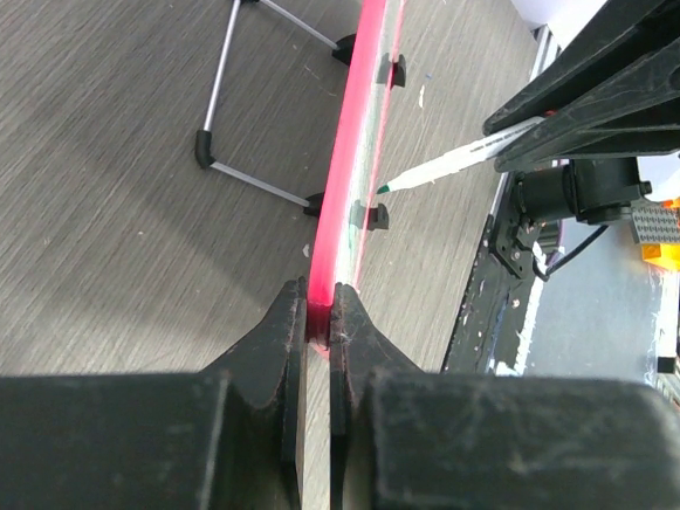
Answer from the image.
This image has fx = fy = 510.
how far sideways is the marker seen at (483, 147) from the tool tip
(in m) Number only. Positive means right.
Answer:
0.073
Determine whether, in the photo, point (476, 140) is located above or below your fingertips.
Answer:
above
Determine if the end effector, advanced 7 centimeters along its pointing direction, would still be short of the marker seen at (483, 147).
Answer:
yes
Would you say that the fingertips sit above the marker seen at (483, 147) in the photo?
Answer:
no
